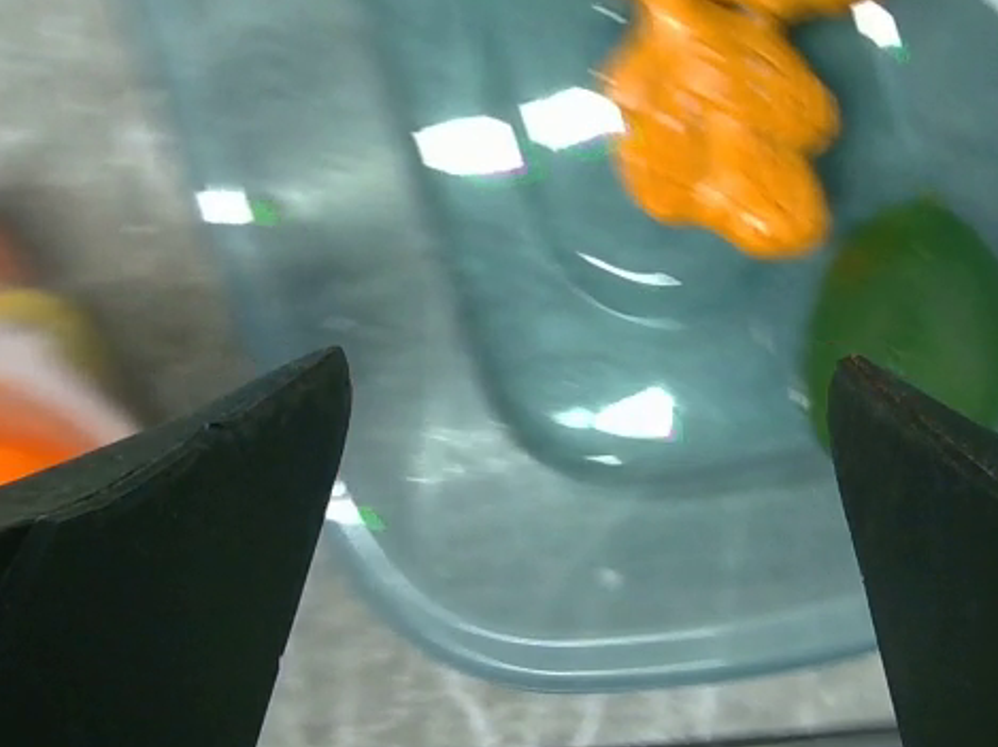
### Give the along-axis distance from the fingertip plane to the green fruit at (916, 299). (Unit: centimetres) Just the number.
7.6

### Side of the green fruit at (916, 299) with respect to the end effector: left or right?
right

